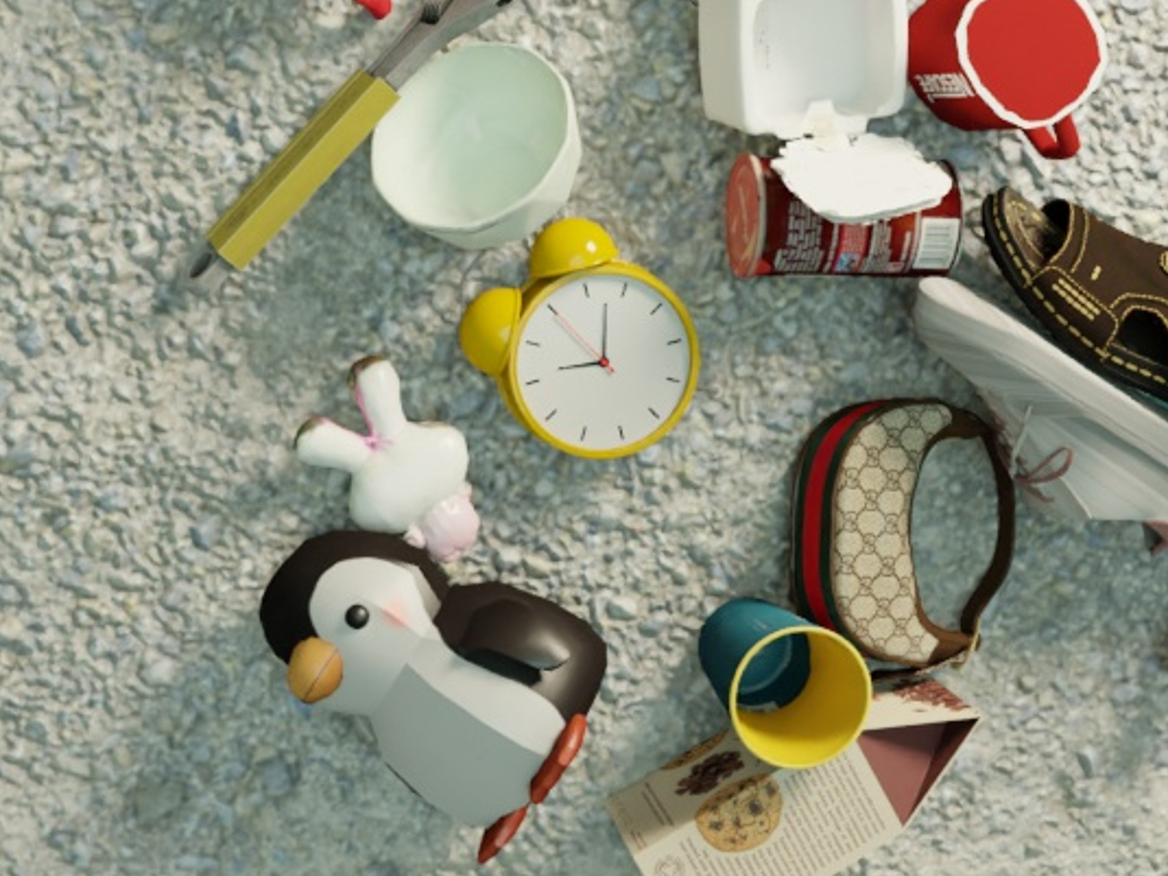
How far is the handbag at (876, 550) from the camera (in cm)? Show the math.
Edge pixels: (909, 396), (909, 670)
True span ≈ 16.0 cm
Apparent span = 670 − 396 = 274 px
Focal length ≈ 2000 px
Depth = focal length × true span ÷ apparent span = 2000 × 16.0 ÷ 274 = 116.8 cm
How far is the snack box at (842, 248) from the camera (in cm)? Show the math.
Edge pixels: (724, 215), (964, 215)
True span ≈ 13.6 cm
Apparent span = 964 − 724 = 240 px
Depth = focal length × true span ÷ apparent span = 2000 × 13.6 ÷ 240 = 113.3 cm
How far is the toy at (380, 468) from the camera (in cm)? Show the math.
Edge pixels: (316, 416), (458, 558)
True span ≈ 11.2 cm
Apparent span = √((458 − 316)² + (558 − 416)²) = 201 px
Depth = focal length × true span ÷ apparent span = 2000 × 11.2 ÷ 201 = 111.4 cm
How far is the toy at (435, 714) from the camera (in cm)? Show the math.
Edge pixels: (303, 541), (564, 774)
True span ≈ 19.2 cm
Apparent span = √((564 − 303)² + (774 − 541)²) = 350 px
Depth = focal length × true span ÷ apparent span = 2000 × 19.2 ÷ 350 = 109.7 cm
